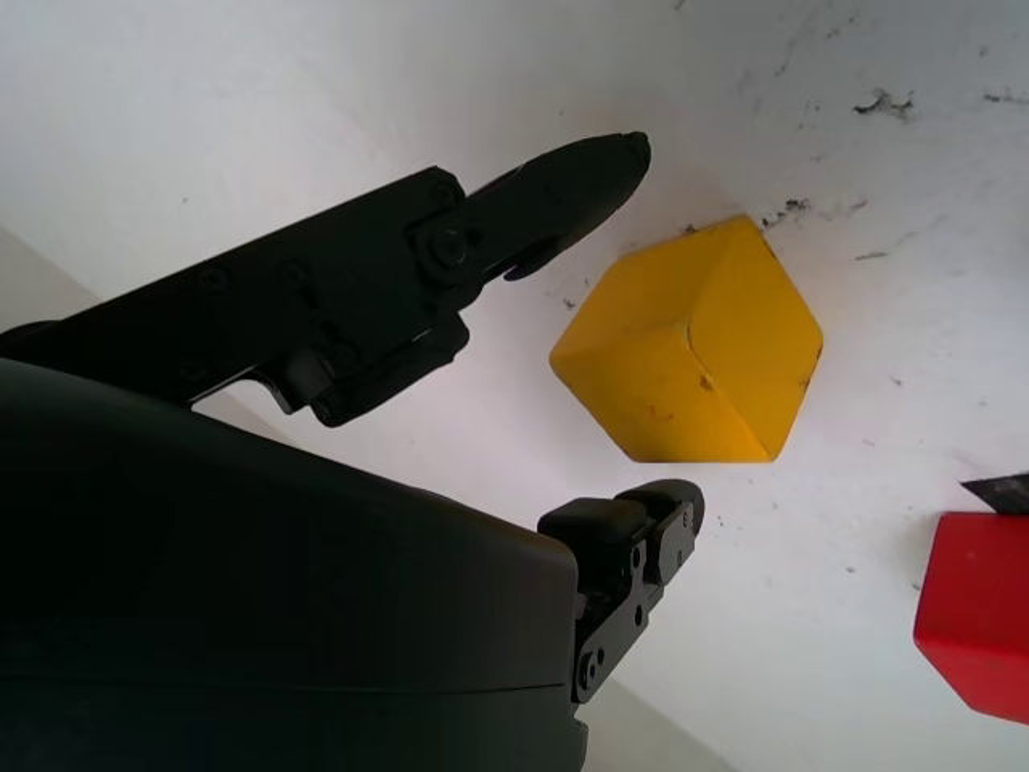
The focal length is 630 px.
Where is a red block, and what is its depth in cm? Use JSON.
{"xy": [973, 607], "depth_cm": 18.0}
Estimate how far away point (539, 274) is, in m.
0.230
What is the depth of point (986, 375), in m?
0.162
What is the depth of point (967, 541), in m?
0.195
